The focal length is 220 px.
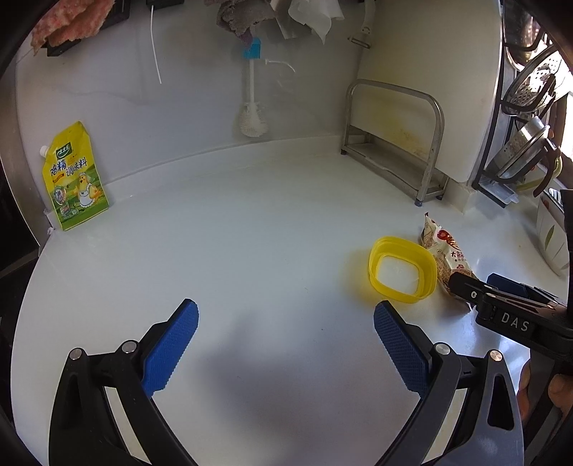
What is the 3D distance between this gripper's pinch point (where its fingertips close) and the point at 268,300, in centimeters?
5.7

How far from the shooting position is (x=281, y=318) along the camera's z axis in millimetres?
169

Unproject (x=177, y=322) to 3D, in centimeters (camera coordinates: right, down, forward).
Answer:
(-4.9, 3.7, 8.5)

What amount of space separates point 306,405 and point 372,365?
0.06 m

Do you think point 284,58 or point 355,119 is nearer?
point 284,58

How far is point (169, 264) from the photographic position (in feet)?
0.69

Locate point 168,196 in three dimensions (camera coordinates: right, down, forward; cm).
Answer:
(-19.1, -6.9, 31.4)

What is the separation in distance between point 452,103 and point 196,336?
390 mm

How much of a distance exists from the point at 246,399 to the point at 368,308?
0.12m

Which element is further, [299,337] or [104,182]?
[104,182]

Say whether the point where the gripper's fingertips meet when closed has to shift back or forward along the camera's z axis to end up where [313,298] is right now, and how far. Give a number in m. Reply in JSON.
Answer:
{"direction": "forward", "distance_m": 0.054}

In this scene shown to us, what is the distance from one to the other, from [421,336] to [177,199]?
34.1 centimetres

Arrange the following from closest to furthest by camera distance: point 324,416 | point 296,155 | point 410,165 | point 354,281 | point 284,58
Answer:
1. point 324,416
2. point 354,281
3. point 284,58
4. point 410,165
5. point 296,155

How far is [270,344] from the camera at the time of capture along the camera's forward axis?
0.502ft

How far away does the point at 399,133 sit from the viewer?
0.944 ft

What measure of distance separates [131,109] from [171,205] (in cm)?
18.4

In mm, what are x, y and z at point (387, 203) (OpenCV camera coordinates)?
(149, -54, 296)

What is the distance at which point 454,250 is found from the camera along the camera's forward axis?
0.617 feet

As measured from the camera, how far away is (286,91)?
32.3cm

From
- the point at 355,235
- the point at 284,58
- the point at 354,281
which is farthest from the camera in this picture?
the point at 284,58

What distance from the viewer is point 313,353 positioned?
0.483ft

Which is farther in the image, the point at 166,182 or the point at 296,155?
the point at 296,155

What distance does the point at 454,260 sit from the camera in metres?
0.18

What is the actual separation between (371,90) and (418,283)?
32.4cm

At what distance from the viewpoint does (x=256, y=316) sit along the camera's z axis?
0.562 ft

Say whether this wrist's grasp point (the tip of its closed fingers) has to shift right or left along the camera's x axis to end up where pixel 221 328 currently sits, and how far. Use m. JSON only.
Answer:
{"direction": "left", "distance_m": 0.052}

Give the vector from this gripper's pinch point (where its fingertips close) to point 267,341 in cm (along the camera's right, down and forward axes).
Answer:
(-1.4, 4.3, 2.4)
